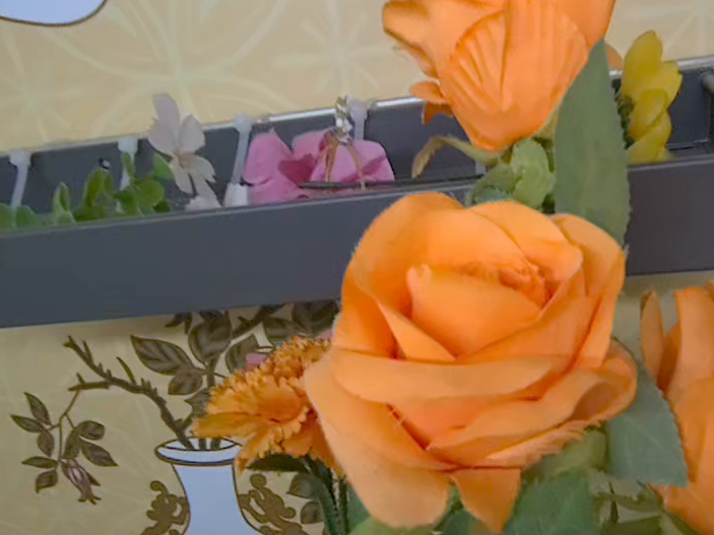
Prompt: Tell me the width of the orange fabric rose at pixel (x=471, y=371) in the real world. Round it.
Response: 0.06 meters

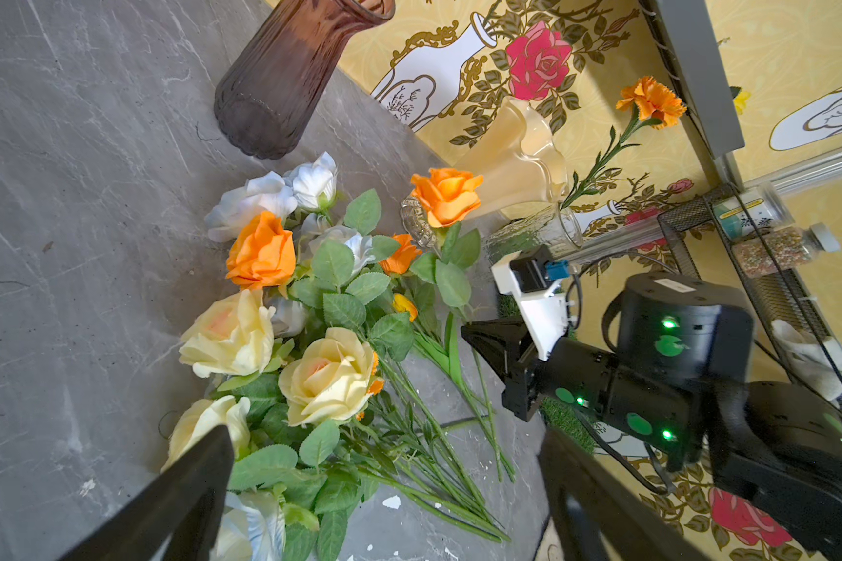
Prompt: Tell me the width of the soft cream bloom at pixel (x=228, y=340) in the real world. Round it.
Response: 0.07 meters

